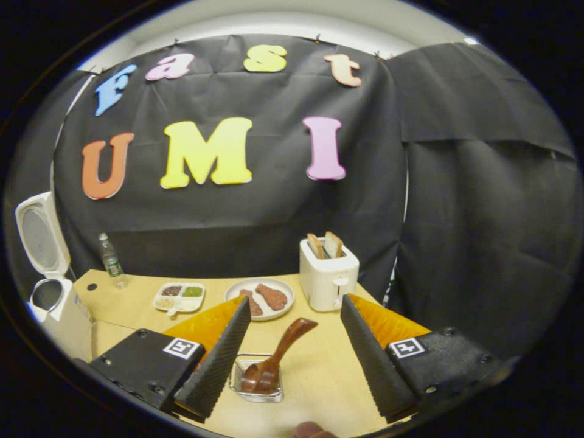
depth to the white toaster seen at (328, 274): 17.0 in
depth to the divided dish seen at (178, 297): 18.9 in
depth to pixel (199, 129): 25.6 in
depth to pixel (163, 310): 16.3 in
